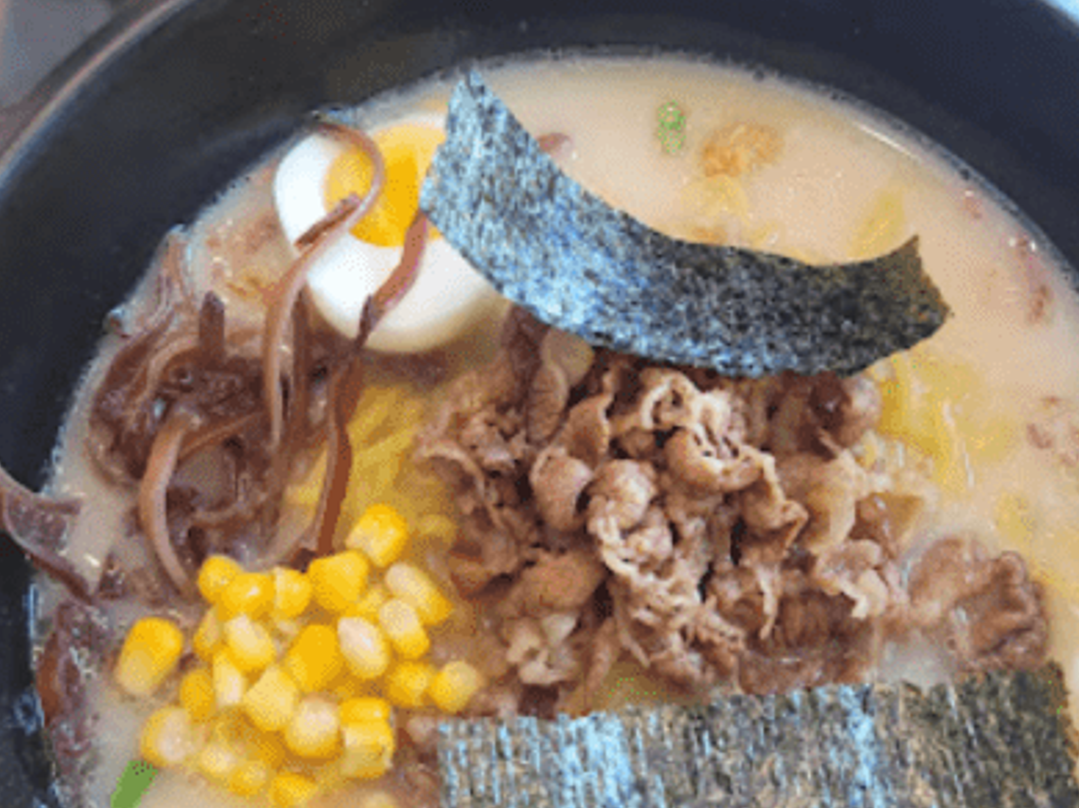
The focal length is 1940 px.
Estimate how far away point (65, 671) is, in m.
0.350
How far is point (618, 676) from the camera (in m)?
0.350
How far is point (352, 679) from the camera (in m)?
0.350
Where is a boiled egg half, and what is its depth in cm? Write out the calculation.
Location: (380, 239)
Edges: (319, 134), (441, 344)
Size in the image = √((441 − 319)² + (344 − 134)²) = 243 px
Actual size ≈ 4.7 cm
Depth = focal length × actual size / size in the image = 1940 × 4.7 / 243 = 37.5 cm
